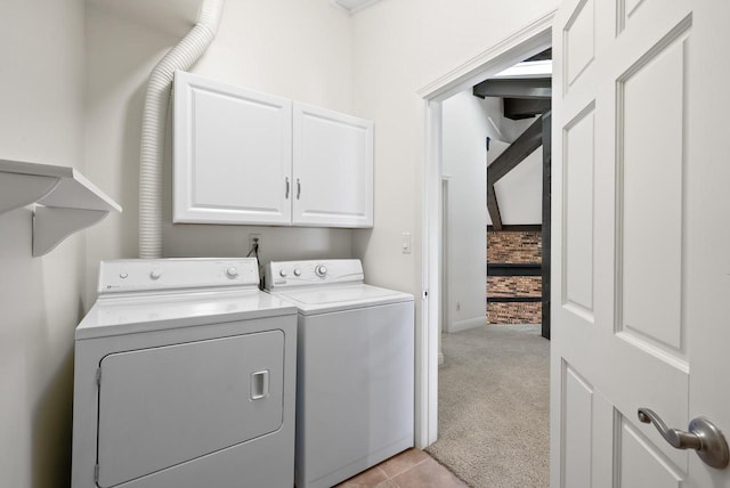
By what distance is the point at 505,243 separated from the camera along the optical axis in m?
7.11

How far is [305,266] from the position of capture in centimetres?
215

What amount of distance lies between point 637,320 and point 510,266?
20.8 ft

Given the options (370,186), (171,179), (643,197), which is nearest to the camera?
(643,197)

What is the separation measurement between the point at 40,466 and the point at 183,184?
1200mm

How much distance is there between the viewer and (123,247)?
1801 mm

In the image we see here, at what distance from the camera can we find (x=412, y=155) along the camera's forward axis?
2033 millimetres

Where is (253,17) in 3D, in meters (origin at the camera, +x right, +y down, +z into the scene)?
(-0.73, -1.49, 2.17)

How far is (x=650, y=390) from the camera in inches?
26.3

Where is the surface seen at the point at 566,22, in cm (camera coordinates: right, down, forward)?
(65, -72, 107)

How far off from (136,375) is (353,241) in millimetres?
1658

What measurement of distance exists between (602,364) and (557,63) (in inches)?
39.0

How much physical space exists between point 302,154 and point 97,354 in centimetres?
141

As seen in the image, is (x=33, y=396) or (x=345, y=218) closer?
(x=33, y=396)

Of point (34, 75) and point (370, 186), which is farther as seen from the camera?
point (370, 186)

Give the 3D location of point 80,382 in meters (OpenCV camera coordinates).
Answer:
(-0.94, 0.46, 1.09)

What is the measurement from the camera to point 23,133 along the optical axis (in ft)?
2.95

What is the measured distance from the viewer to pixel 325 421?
1612mm

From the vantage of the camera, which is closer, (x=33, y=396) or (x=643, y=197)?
(x=643, y=197)

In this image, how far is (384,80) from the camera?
89.1 inches

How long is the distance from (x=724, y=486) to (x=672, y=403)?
0.14 metres

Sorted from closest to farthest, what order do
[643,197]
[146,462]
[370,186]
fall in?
[643,197]
[146,462]
[370,186]

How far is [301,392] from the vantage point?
156 cm
